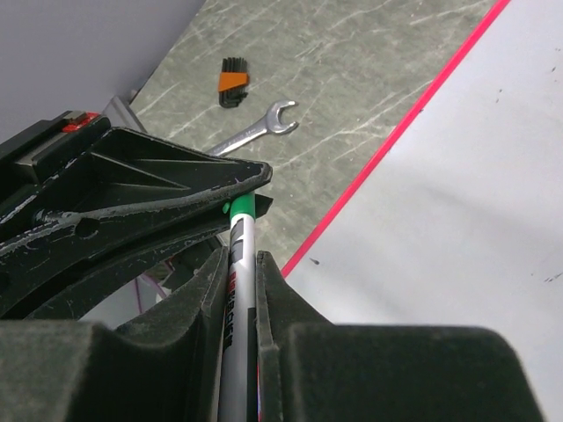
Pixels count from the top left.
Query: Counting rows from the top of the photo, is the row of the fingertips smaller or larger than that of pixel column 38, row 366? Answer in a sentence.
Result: The row number is smaller for the fingertips.
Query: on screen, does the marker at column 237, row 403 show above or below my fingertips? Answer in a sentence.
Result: The marker at column 237, row 403 appears below the fingertips in the picture.
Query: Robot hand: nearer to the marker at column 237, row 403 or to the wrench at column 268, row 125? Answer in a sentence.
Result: Checking the marker at column 237, row 403 against the wrench at column 268, row 125, the one nearer my gripper is the marker.
